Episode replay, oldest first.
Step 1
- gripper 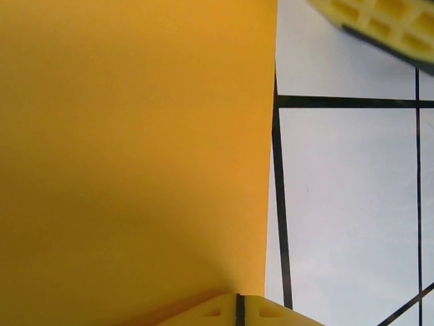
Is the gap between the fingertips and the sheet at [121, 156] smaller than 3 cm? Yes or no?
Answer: no
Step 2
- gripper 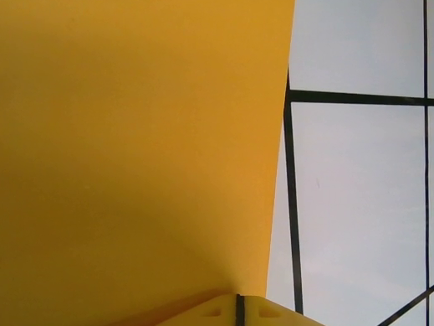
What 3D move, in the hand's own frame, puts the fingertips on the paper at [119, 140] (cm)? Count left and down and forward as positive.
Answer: 2.6, -5.1, -0.1
